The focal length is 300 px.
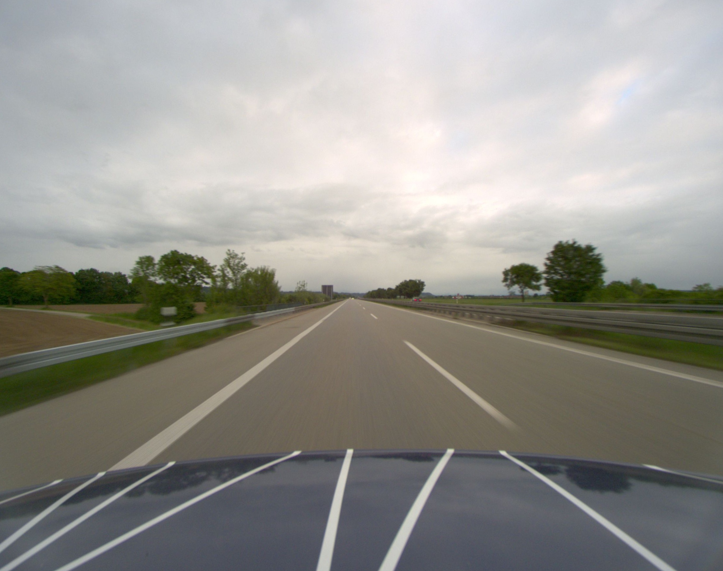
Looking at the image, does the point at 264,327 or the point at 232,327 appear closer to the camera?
the point at 232,327

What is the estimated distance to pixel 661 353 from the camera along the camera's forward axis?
25.1 feet

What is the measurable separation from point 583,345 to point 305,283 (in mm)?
51655

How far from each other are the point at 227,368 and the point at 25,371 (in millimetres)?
3417

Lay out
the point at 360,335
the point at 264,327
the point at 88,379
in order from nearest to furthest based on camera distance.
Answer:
the point at 88,379 < the point at 360,335 < the point at 264,327

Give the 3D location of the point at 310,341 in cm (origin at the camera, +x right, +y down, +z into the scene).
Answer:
(-198, 217, 1122)

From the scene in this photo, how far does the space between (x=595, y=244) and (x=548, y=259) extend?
546 cm

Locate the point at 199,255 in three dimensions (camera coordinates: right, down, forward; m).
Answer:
(-31.26, -5.67, 56.21)

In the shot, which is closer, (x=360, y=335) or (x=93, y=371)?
(x=93, y=371)

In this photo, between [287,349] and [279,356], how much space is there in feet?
4.21

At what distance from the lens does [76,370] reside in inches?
228

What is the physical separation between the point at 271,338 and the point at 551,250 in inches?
1700

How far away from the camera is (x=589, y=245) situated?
136 feet

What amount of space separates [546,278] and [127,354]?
5068cm

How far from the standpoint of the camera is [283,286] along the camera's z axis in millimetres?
41438

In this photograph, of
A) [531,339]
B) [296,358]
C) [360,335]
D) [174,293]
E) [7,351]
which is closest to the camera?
[296,358]

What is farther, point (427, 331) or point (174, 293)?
point (174, 293)

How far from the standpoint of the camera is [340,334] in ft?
42.8

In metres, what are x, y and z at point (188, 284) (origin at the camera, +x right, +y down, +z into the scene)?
(-32.01, -0.12, 53.81)

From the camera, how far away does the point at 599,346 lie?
28.4 feet

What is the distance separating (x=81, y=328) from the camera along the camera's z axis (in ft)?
107

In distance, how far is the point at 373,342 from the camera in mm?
10778

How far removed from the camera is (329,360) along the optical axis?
25.6 ft
